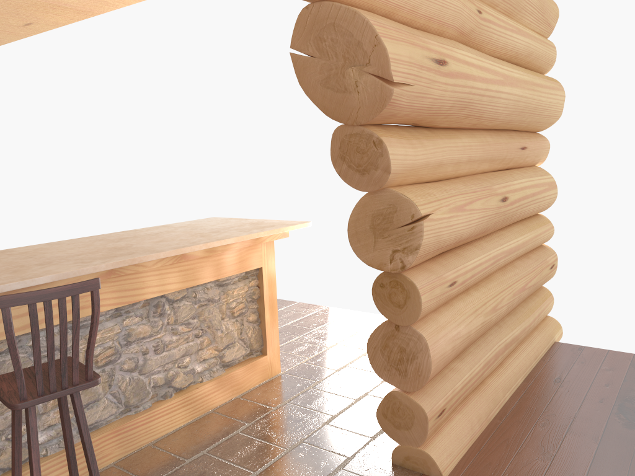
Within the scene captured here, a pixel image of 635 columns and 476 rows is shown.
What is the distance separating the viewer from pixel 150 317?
3.64m

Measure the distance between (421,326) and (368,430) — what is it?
994mm

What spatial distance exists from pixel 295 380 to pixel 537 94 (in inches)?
118

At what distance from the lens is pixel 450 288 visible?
3220mm

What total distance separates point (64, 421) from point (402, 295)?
1.82 metres

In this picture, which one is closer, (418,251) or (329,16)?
(329,16)

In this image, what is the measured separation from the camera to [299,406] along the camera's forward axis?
158 inches

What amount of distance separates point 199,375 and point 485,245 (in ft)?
7.41

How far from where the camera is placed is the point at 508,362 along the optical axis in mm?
4291

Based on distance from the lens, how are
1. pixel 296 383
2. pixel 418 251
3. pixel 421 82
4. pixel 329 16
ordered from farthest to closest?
pixel 296 383, pixel 418 251, pixel 421 82, pixel 329 16

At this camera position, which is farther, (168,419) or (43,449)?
(168,419)

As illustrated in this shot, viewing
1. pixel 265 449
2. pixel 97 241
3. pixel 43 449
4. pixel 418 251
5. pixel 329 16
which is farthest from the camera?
pixel 97 241

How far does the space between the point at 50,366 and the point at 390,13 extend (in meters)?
2.26

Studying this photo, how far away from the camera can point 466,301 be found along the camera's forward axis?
354 cm

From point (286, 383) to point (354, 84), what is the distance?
8.90 feet

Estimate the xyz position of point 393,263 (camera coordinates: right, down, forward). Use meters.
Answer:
(0.41, 0.13, 2.93)

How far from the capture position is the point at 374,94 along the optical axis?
99.3 inches

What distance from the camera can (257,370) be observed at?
442 centimetres

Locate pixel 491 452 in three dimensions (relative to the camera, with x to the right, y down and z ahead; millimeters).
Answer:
(1049, 1292, 3315)

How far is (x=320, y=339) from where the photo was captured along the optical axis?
545 cm

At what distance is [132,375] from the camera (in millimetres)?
3539

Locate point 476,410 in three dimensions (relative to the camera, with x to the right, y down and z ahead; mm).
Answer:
(1044, 1133, 3609)

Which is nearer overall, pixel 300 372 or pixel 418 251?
pixel 418 251
